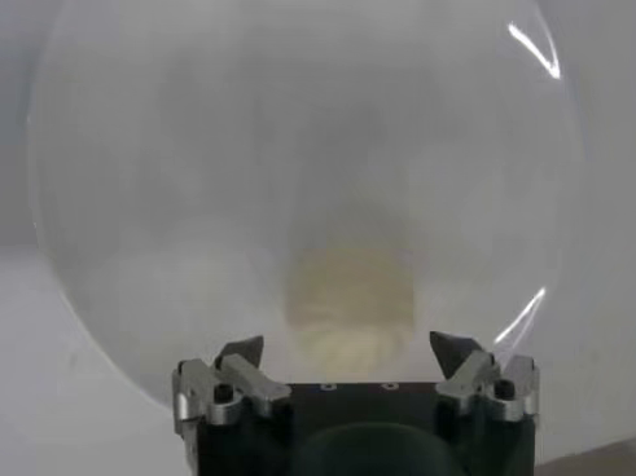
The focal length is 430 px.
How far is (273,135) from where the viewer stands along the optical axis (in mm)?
244

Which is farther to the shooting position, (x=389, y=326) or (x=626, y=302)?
(x=626, y=302)

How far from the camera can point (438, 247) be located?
0.920 ft

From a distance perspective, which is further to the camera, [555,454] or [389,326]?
[555,454]

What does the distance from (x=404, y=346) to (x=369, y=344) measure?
26 mm

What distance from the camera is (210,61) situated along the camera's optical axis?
231 mm

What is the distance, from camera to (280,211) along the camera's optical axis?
0.820 feet

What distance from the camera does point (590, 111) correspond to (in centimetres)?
30.4

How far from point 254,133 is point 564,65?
22.0 centimetres

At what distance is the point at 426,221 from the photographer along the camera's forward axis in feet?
0.902

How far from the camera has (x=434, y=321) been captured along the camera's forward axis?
28.8 centimetres

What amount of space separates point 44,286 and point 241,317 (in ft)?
0.336

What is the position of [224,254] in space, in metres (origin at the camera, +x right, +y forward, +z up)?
(-0.052, 0.244, -0.009)

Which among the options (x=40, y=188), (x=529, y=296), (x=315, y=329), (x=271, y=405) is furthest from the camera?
(x=529, y=296)

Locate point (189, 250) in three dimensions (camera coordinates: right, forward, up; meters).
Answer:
(-0.070, 0.239, -0.007)

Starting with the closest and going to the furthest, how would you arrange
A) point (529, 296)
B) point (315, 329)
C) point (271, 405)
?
point (271, 405) → point (315, 329) → point (529, 296)

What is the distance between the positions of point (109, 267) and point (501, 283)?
0.816ft

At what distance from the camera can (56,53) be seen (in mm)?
215

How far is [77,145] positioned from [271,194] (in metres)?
0.101

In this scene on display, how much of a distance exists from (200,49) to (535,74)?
214mm

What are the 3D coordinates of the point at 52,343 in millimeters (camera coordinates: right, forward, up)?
(-139, 227, -55)

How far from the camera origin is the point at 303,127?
24.8 centimetres

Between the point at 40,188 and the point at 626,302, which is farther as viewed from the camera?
the point at 626,302
